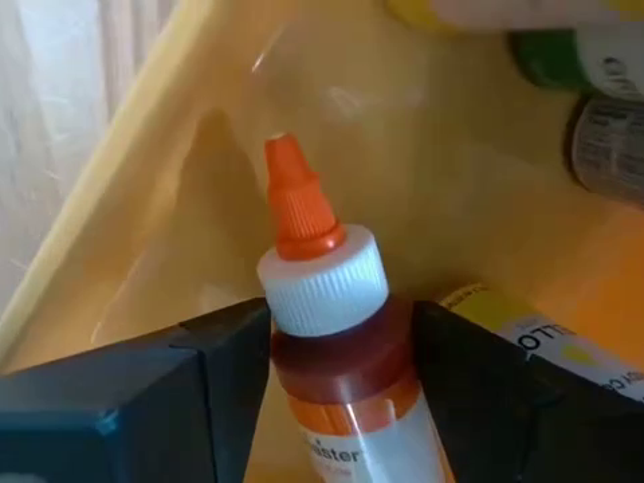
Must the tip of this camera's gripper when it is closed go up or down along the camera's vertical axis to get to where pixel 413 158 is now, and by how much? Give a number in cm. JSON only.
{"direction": "up", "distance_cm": 3.9}

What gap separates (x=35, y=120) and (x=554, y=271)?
142 millimetres

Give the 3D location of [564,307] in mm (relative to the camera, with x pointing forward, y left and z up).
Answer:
(144, -78, -22)

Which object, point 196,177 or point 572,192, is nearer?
point 196,177

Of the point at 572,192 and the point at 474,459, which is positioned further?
the point at 572,192

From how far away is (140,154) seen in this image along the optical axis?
87mm

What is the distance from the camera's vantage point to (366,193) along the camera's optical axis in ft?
0.372

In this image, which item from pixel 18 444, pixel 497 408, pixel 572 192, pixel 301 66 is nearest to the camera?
pixel 18 444

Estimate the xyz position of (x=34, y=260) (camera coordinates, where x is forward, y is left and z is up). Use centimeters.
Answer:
(9.0, 6.1, -0.4)

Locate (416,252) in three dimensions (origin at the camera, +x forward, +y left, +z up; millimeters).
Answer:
(124, -27, -3)

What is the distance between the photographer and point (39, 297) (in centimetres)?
9.4

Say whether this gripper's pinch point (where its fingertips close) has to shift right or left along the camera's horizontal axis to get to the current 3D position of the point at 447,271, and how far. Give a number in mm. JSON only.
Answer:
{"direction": "right", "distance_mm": 30}

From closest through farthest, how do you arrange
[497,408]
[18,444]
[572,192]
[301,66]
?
[18,444] → [497,408] → [301,66] → [572,192]

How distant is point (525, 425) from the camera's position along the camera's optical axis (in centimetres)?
6.2

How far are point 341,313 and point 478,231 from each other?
5.9 cm

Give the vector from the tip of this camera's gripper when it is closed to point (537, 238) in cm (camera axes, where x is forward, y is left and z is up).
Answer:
(2.1, -5.7, 1.9)

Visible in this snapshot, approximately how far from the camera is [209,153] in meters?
0.094

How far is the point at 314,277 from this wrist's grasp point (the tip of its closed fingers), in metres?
0.029

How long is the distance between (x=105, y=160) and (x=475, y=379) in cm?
8.0

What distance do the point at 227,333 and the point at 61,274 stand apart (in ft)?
0.154

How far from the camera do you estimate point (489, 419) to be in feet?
0.233

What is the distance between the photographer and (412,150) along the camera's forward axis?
112 millimetres

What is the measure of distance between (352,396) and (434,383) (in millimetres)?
18

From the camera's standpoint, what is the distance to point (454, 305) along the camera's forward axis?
0.120 m

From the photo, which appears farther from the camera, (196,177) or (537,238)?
(537,238)

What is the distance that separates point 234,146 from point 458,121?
0.056 metres

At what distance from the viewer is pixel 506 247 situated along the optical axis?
0.130 meters
